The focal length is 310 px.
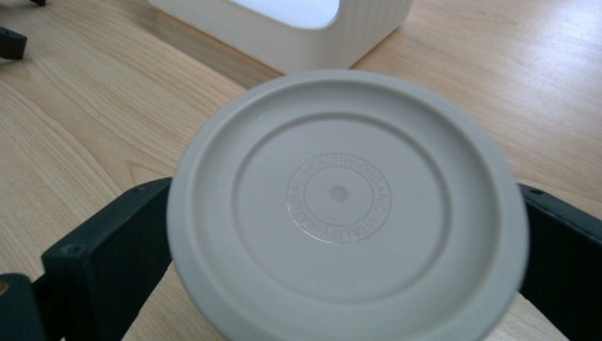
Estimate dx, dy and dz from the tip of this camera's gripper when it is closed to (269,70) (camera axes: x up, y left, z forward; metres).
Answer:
(0.081, 0.032, 0.119)

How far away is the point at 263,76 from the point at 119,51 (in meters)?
0.13

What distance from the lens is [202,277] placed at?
0.204 feet

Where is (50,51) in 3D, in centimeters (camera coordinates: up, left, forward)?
(10.1, 21.3, 26.1)

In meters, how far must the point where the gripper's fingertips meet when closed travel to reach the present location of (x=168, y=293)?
0.09

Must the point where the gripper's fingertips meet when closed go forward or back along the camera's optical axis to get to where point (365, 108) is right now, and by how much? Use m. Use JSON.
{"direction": "back", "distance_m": 0.023}

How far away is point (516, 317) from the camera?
0.13 m

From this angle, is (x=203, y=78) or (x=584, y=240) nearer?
(x=584, y=240)

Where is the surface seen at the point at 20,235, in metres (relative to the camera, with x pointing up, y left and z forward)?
(-0.034, 0.148, 0.162)

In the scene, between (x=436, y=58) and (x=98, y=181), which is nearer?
(x=98, y=181)

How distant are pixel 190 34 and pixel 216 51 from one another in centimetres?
3.8

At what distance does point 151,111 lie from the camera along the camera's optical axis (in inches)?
8.35

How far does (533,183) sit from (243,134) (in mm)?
167

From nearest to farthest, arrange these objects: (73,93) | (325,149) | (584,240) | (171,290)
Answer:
(584,240) < (325,149) < (171,290) < (73,93)

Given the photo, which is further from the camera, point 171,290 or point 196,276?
point 171,290

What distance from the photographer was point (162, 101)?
21.7cm

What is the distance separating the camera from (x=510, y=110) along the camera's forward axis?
0.20 meters

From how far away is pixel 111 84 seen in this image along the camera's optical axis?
0.23m

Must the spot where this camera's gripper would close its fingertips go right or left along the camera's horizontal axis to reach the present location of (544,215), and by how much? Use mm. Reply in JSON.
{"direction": "right", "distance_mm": 45}

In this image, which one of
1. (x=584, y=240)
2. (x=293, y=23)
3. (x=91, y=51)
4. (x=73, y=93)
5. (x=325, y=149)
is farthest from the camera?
(x=91, y=51)

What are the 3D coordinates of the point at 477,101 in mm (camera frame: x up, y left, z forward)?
(46, -118, 205)

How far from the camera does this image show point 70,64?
24.9cm

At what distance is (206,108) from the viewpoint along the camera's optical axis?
210 millimetres

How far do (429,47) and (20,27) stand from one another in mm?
365

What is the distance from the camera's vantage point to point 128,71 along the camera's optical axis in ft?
0.79

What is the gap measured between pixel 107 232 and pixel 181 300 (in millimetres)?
92

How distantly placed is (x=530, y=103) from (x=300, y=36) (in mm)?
158
